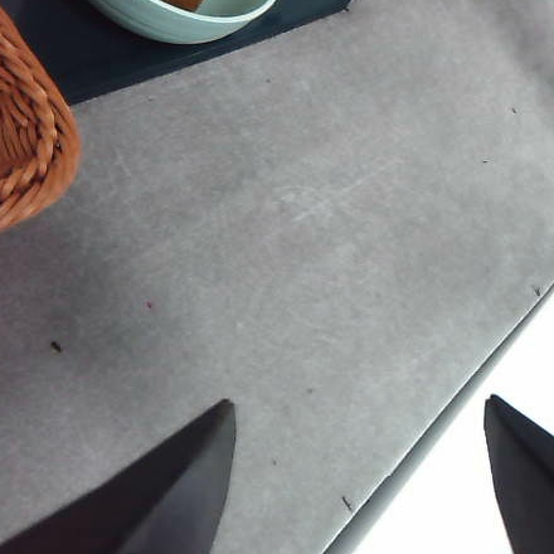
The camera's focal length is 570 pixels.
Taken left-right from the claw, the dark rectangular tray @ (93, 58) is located 138mm left.
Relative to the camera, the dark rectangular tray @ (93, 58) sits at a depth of 294mm.
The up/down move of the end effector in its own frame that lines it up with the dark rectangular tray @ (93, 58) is 73mm up.
